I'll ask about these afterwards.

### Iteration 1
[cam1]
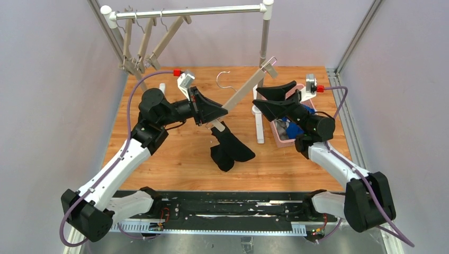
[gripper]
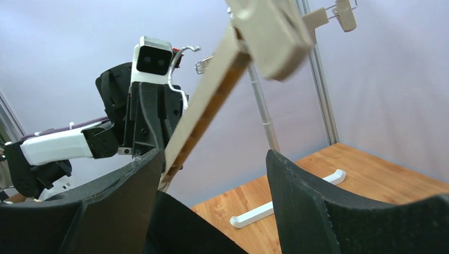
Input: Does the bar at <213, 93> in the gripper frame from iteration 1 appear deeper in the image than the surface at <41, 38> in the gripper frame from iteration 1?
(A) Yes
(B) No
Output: B
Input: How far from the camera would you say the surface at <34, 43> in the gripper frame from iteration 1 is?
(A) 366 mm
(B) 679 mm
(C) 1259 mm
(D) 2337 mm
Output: B

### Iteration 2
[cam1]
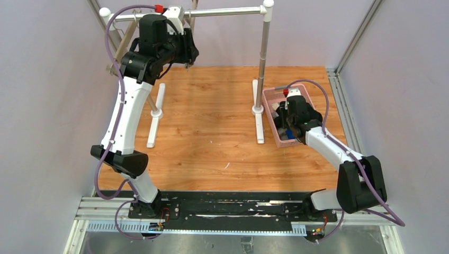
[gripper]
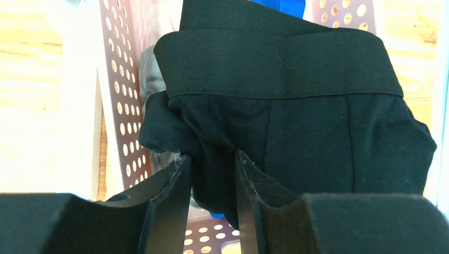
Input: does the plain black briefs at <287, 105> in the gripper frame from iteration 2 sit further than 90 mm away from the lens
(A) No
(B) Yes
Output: B
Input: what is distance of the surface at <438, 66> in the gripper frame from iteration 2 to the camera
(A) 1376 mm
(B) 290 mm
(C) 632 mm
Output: B
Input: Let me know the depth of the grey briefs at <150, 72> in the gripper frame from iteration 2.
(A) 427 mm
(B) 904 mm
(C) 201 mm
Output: C
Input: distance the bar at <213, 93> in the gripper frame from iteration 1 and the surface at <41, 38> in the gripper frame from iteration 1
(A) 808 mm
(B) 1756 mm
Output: A
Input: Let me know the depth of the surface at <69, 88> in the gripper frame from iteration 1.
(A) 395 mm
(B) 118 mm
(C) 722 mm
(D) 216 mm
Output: C
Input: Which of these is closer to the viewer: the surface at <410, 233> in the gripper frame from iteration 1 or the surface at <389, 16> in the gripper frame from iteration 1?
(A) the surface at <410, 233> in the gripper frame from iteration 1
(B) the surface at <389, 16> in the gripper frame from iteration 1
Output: A
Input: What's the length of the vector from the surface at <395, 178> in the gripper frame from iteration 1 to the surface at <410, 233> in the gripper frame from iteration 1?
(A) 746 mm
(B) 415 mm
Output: A
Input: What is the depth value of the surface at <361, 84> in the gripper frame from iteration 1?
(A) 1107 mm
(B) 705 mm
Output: B
